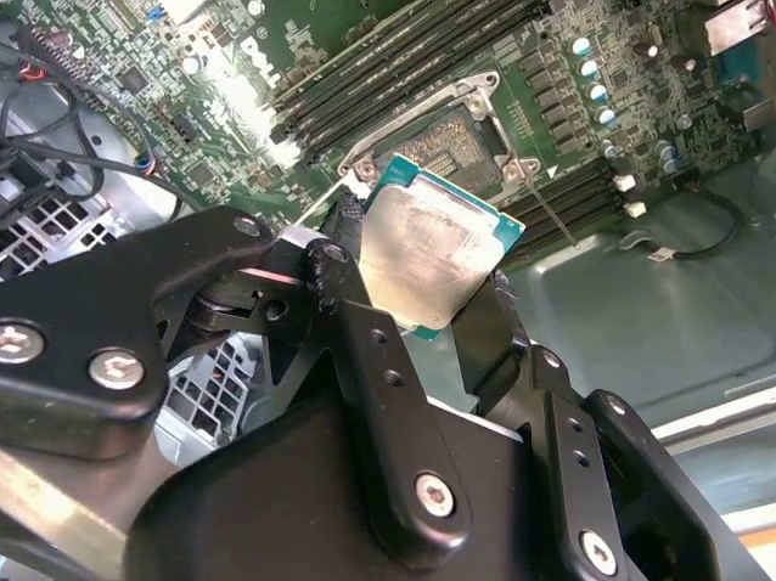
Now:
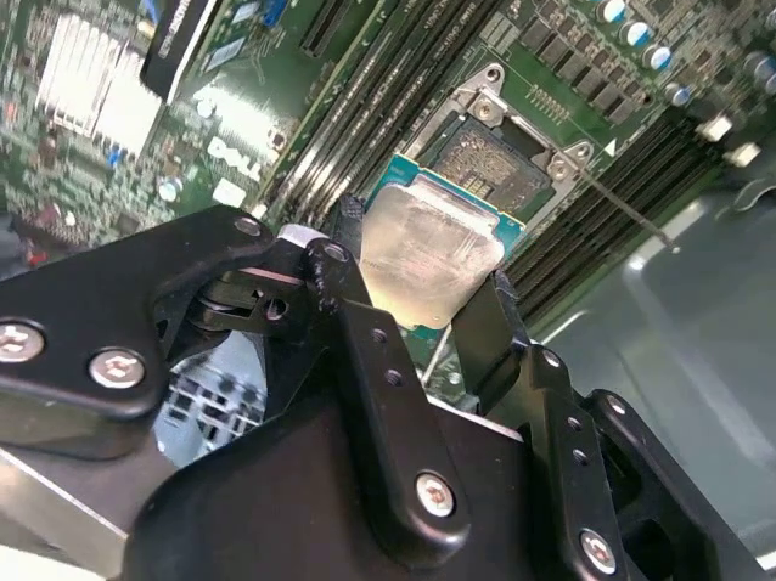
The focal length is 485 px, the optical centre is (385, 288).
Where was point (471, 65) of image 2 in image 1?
[477, 65]
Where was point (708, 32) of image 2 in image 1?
[642, 112]
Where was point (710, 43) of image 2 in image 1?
[641, 121]
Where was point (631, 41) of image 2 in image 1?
[592, 97]
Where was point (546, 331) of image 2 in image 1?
hidden
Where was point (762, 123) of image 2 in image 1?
[653, 194]
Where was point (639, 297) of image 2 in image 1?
[534, 292]
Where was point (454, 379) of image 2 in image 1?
hidden
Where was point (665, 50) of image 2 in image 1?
[611, 113]
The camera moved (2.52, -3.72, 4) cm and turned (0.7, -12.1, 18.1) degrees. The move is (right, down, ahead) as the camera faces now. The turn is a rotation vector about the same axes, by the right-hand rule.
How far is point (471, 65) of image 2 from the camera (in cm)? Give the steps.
Same point in image 1: (477, 65)
Lens distortion: small
With the camera's turn undone = (477, 65) rotated by (-0.7, 12.1, -18.1) degrees = (508, 27)
Parallax in y = 27 − 65 = -38 px
Pixels from centre = 27 − 288 = -261 px
Depth = (focal length × move down − pixels from centre × move ahead) ÷ parallax = (485 × (-3.72) − (-261) × 4) ÷ (-38) = (-1804.2 − (-1044)) ÷ (-38) = -760.2 ÷ (-38) = 20.0 cm
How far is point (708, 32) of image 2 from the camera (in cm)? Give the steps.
Same point in image 1: (642, 112)
Lens distortion: small
With the camera's turn undone = (642, 112) rotated by (-0.7, 12.1, -18.1) degrees = (707, -2)
Parallax in y = -2 − 32 = -34 px
Pixels from centre = -2 − 288 = -290 px
Depth = (focal length × move down − pixels from centre × move ahead) ÷ parallax = (485 × (-3.72) − (-290) × 4) ÷ (-34) = (-1804.2 − (-1160)) ÷ (-34) = -644.2 ÷ (-34) = 18.9 cm
